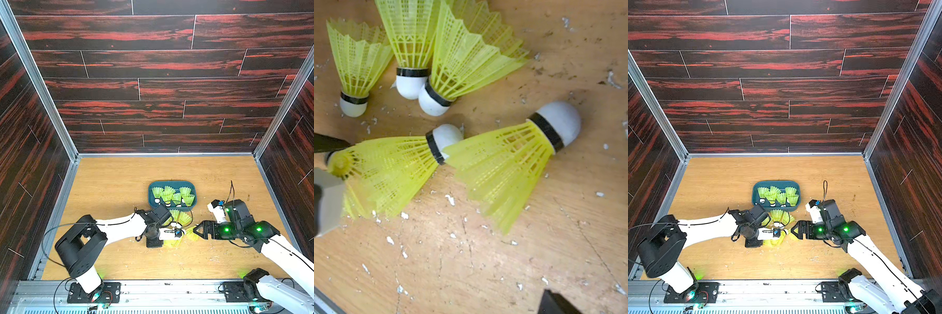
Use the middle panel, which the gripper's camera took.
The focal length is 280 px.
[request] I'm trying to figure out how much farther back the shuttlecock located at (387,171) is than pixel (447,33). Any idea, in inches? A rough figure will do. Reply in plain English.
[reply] That's about 2in.
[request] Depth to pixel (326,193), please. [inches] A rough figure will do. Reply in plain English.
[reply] Depth: 6in.
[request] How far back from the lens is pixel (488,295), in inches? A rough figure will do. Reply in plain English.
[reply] About 8in.
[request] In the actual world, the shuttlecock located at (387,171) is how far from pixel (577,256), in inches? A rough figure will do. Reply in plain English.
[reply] Best guess: 5in.
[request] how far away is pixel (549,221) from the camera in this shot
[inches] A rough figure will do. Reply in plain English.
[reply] Estimated at 8in.
